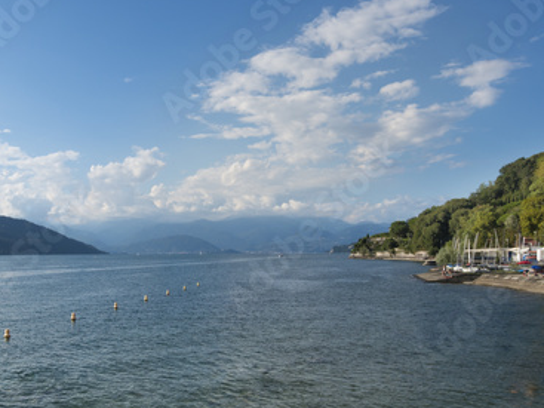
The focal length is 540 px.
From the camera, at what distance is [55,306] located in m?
57.6

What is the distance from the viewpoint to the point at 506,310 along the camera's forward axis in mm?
60542

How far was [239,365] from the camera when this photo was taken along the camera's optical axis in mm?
29834

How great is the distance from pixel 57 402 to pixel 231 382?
8.82m

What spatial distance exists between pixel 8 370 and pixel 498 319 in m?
43.5

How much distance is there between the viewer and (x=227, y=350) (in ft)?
113

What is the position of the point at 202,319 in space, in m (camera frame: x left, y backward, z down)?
(7.11, -50.02, 11.44)

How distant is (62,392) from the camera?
873 inches

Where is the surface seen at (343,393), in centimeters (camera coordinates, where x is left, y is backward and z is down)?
(-283, -2437, 870)

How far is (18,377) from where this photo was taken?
24.3 meters

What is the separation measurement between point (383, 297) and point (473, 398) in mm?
52589

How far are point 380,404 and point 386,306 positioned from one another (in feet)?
142

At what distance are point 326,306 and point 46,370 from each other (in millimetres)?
42217

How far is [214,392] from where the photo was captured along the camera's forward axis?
2368 centimetres

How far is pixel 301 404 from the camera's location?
73.3 feet

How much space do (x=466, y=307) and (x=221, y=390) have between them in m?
45.4

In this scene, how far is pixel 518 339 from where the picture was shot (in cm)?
4225

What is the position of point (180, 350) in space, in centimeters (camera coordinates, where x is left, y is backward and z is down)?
(627, -3371, 986)
